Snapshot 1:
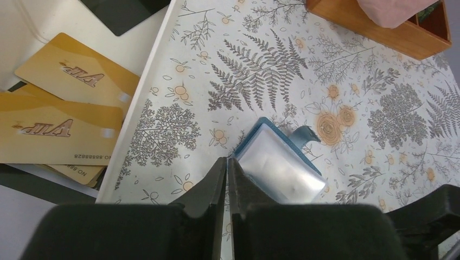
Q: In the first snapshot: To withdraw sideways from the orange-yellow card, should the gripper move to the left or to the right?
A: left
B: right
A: B
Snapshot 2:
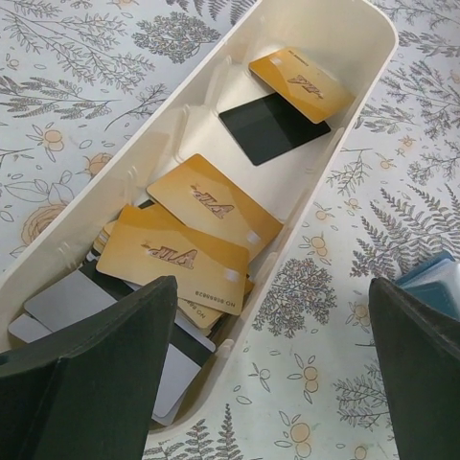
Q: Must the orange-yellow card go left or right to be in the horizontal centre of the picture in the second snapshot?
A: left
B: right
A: A
